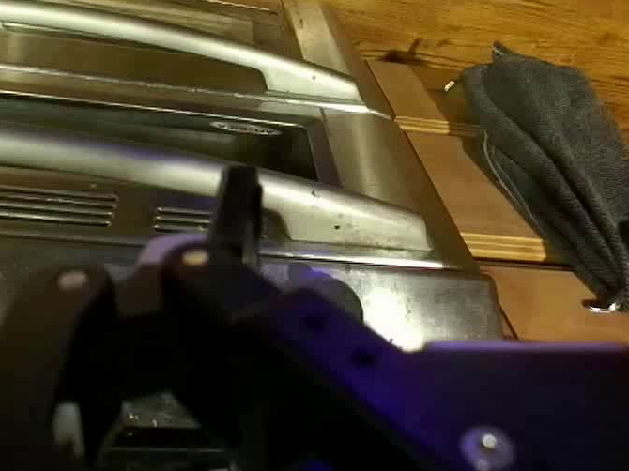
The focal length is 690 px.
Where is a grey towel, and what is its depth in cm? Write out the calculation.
Location: (562, 168)
Endpoints: (523, 214), (627, 147)
Size in the image = sqrt((627 - 523)^2 + (214 - 147)^2) = 124 px
Actual size: about 13.1 cm
Depth = focal length * actual size / size in the image = 690 * 13.1 / 124 = 72.9 cm
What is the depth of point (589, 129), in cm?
77.0
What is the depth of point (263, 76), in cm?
74.1
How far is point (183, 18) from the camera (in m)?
1.001
